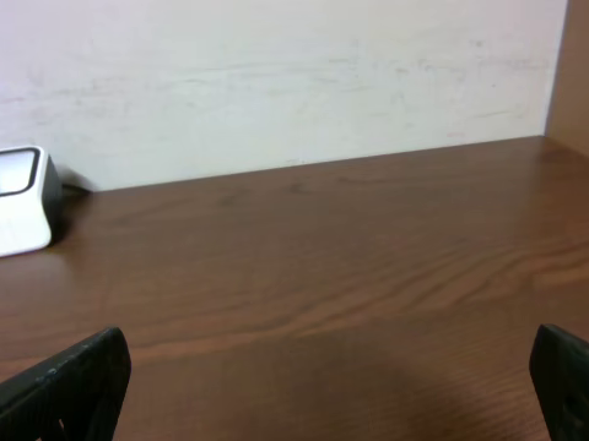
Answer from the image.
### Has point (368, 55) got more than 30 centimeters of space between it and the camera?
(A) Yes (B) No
A

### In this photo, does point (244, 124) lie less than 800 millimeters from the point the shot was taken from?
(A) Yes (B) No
A

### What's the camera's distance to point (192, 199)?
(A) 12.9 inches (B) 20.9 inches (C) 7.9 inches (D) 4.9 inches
B

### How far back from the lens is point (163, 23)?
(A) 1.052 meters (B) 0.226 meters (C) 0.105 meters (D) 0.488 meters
D

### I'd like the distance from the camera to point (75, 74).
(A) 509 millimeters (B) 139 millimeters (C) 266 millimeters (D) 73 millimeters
A

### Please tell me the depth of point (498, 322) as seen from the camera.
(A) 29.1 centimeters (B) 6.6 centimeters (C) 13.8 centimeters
A

